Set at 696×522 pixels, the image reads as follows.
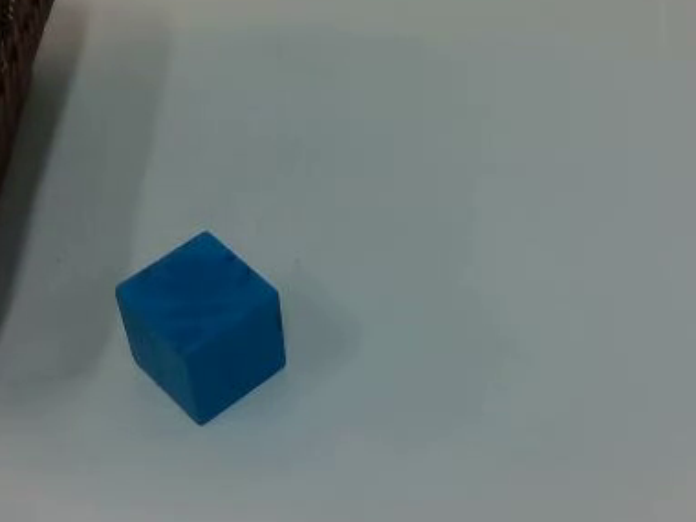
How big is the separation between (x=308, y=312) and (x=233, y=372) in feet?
0.20

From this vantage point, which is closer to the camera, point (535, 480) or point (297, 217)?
point (535, 480)

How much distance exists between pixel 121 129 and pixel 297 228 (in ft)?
0.40

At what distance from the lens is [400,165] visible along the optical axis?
572mm

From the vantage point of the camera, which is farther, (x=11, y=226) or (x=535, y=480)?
(x=11, y=226)

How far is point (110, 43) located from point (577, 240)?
0.954 feet

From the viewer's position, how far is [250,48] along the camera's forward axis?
2.095 feet

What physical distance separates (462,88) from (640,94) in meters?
0.09

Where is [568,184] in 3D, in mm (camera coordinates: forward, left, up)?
(561, -110, 38)

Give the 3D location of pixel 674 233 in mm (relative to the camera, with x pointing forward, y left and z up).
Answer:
(537, -155, 13)

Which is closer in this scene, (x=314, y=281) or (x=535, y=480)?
(x=535, y=480)

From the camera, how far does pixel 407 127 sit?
0.59 metres

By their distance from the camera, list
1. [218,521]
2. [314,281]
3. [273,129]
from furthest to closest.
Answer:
[273,129]
[314,281]
[218,521]

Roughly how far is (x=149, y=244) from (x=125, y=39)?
0.17m

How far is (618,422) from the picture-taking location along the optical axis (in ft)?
1.51

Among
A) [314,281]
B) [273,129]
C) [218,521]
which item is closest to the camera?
[218,521]

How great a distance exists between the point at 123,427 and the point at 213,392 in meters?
0.04

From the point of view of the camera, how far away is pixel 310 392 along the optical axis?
18.66 inches

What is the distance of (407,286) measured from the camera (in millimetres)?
516

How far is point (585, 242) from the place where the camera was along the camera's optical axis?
534 mm

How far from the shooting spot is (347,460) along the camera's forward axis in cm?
45.0

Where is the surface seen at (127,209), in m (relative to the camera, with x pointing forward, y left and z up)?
(0.552, 0.109, 0.025)

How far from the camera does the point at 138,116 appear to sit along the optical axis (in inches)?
23.63
